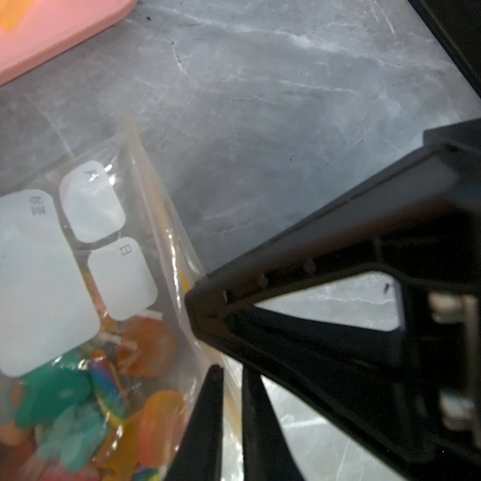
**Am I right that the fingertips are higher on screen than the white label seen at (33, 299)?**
no

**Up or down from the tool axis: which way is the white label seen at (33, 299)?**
up

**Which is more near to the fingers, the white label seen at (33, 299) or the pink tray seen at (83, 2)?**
the white label

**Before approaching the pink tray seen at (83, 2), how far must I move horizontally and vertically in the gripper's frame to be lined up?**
left 7.3cm, up 10.7cm

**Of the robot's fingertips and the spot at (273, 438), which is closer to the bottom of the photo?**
the spot at (273, 438)

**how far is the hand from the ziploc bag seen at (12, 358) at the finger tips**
6.7cm

